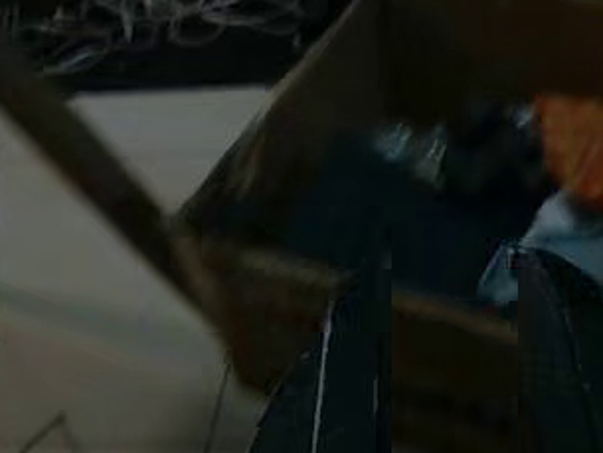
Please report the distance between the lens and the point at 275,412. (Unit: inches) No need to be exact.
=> around 3 inches
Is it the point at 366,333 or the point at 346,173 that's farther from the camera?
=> the point at 346,173
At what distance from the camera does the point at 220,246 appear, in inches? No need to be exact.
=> around 18 inches
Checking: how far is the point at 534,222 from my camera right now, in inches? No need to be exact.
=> around 22 inches
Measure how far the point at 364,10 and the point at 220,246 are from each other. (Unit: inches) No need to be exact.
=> around 11 inches
